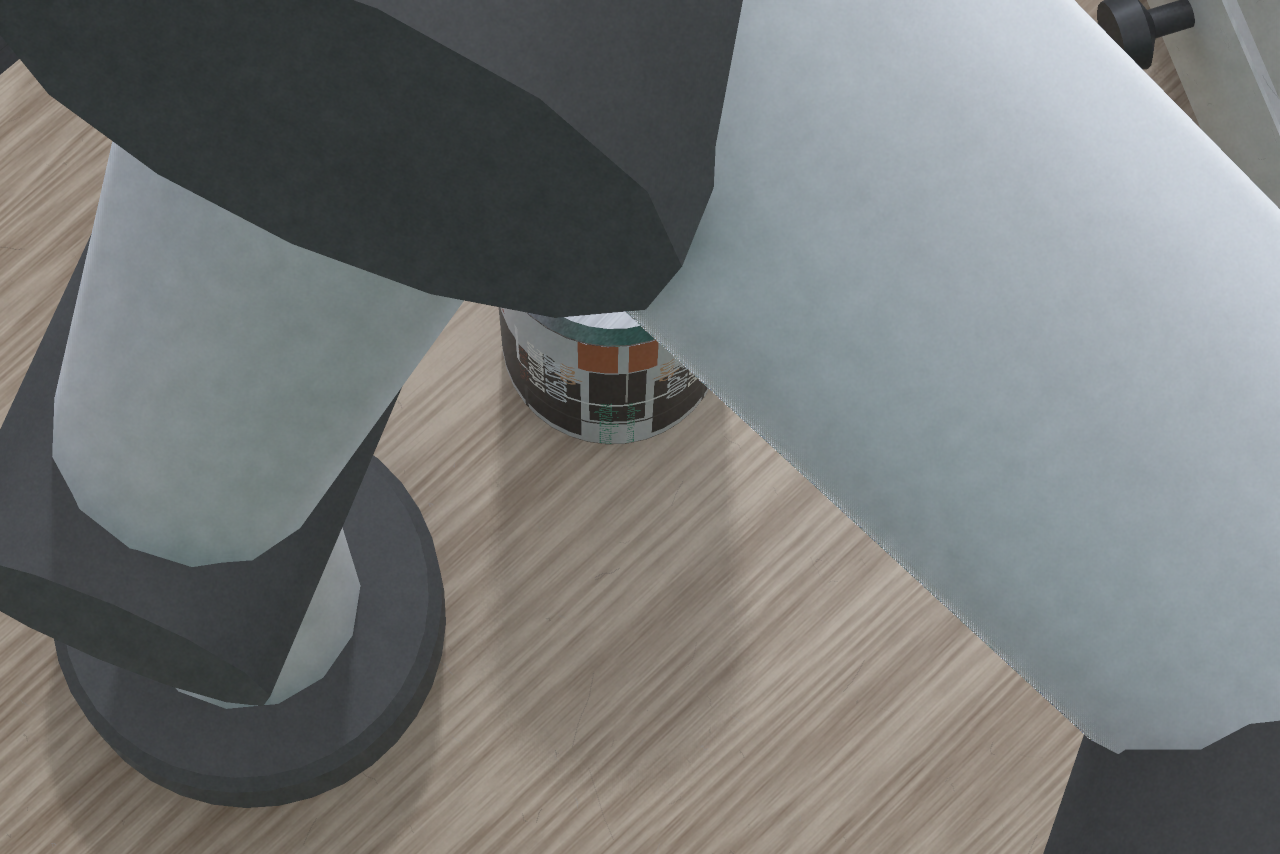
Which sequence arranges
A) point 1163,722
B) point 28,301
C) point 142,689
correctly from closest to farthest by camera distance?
point 1163,722, point 142,689, point 28,301

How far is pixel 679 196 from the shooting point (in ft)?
1.20

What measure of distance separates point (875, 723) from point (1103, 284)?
0.61 meters

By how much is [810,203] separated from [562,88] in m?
0.05

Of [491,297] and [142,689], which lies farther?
[142,689]

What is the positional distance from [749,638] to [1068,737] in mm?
109

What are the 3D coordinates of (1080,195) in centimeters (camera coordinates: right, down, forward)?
(5.6, -3.0, 38.5)

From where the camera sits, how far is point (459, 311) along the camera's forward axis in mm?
1021

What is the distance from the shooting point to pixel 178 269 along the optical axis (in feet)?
1.72

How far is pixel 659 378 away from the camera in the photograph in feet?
3.10

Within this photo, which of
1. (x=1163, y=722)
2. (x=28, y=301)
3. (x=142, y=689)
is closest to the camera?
(x=1163, y=722)

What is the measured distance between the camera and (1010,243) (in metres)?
0.38

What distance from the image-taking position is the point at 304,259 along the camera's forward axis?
0.48m

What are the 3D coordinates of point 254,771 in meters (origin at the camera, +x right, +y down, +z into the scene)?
(-0.120, 0.107, 0.938)

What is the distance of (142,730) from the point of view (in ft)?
3.09

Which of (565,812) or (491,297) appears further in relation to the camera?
(565,812)

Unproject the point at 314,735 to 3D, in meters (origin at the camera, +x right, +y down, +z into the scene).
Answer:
(-0.102, 0.096, 0.942)

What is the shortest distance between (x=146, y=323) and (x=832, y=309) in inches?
8.60

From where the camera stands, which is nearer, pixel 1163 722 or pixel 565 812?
pixel 1163 722

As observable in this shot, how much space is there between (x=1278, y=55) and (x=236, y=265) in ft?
1.71

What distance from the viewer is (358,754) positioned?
945 millimetres

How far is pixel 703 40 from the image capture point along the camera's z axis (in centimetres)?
36.0

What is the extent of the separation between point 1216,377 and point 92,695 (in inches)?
24.10
